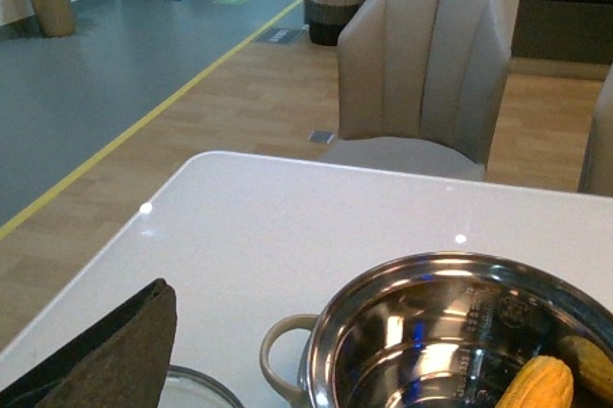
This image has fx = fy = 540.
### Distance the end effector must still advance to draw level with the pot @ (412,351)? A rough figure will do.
25 cm

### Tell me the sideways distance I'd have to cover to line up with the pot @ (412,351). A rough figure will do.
5 cm right

